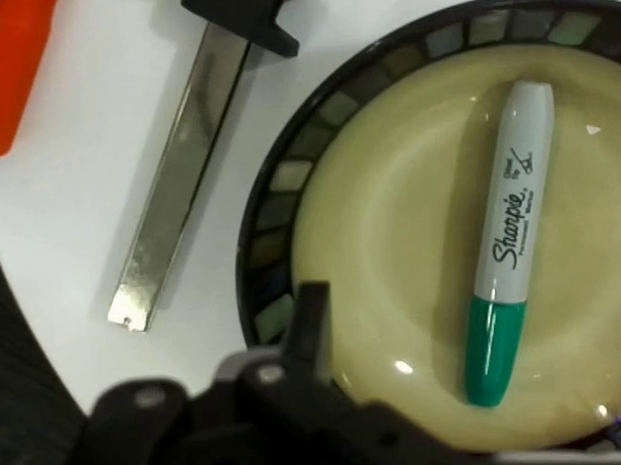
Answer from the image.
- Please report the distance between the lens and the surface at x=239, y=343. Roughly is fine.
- 31cm.
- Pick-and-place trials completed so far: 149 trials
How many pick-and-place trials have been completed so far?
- So far, 149 trials have been completed.
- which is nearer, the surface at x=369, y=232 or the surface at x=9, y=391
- The surface at x=369, y=232 is closest.
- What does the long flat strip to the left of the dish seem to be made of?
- It seems to be made of shiny metal.
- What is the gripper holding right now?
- Nothing that can be seen
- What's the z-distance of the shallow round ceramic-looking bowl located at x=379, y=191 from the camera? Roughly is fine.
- Roughly 26cm from the viewpoint.
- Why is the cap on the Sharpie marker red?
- It isn't red; it's green.
